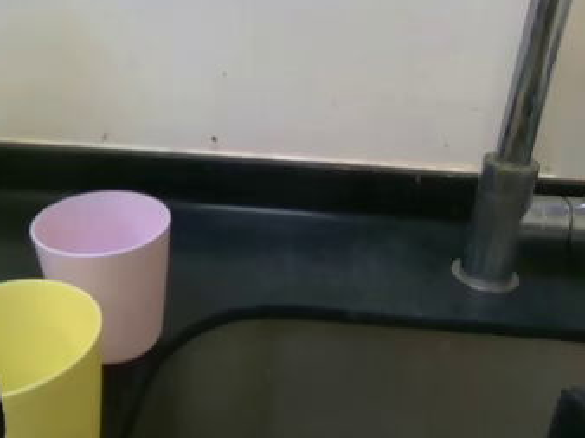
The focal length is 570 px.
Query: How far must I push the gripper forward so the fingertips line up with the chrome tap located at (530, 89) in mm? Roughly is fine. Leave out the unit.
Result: 280
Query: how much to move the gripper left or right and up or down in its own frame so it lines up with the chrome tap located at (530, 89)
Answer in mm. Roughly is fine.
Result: 151 right, then 25 down
